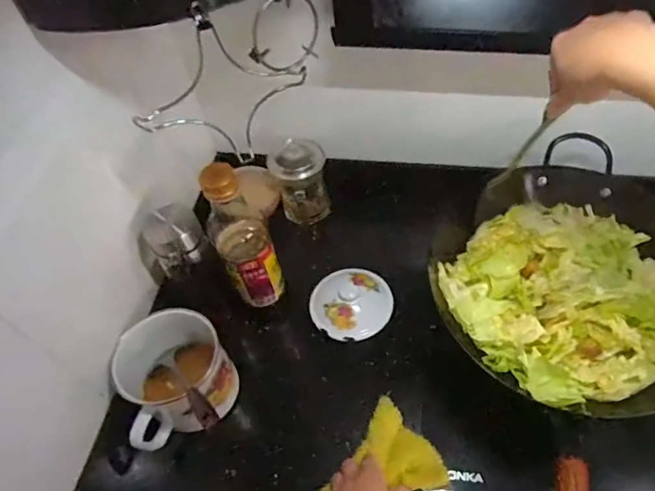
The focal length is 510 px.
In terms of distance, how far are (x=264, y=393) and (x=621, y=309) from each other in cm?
51.6

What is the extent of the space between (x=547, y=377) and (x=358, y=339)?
0.904 ft

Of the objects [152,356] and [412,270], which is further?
[412,270]

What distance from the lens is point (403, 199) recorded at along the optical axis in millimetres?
842

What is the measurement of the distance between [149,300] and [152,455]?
197 millimetres

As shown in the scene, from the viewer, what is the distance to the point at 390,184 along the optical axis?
839mm

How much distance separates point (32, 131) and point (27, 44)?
75mm

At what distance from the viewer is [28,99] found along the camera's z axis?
0.511m

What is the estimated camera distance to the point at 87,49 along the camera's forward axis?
547mm

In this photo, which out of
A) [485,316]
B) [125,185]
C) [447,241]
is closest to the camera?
[485,316]

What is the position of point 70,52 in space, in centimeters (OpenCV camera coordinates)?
(-24.2, -18.3, 53.5)

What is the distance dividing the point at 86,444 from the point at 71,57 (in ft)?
1.335

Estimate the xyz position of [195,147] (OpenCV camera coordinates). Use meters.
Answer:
(-0.174, -0.131, 0.722)

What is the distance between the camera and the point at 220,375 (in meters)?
0.646

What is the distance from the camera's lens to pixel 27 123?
0.514 m

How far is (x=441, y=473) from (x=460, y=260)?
0.266 m

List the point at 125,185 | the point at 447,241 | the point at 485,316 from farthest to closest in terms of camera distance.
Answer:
the point at 447,241, the point at 125,185, the point at 485,316

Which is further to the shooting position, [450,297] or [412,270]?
[412,270]

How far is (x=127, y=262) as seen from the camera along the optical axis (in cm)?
65.5

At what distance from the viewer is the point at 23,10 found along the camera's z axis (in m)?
0.489

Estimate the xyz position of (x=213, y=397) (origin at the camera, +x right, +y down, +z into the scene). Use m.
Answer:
(-0.136, 0.187, 0.633)

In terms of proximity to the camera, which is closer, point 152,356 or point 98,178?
point 98,178

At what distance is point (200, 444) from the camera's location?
69.7 centimetres
